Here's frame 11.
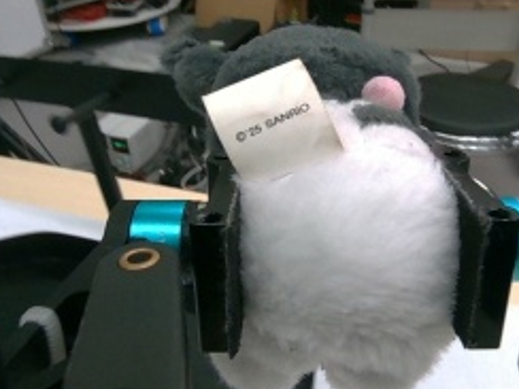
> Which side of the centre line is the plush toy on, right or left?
right
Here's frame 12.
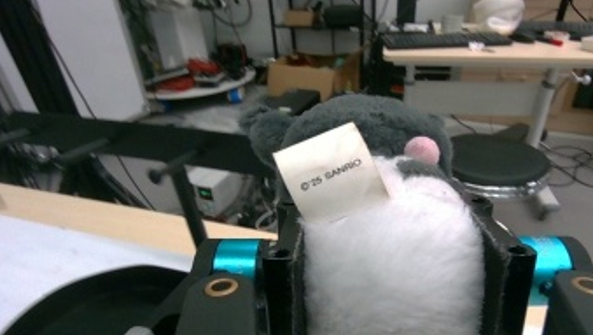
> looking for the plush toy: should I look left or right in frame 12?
right
